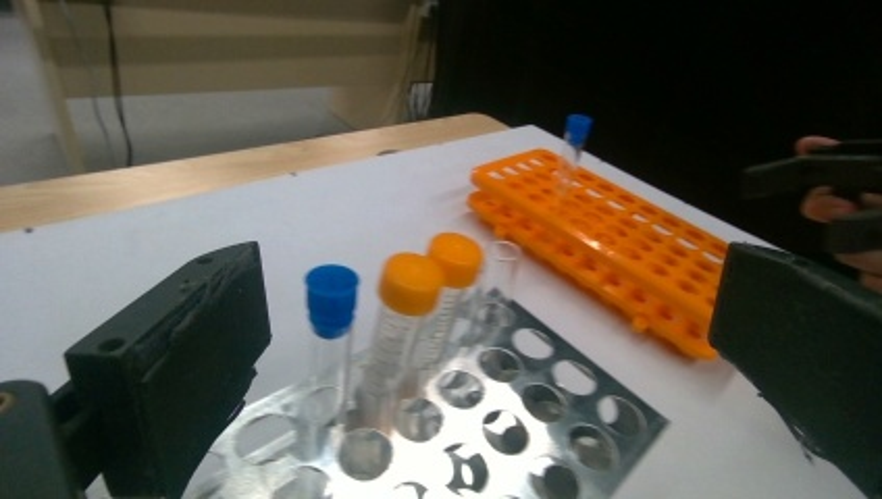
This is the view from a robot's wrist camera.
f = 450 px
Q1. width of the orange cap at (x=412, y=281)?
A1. Something like 0.8 inches.

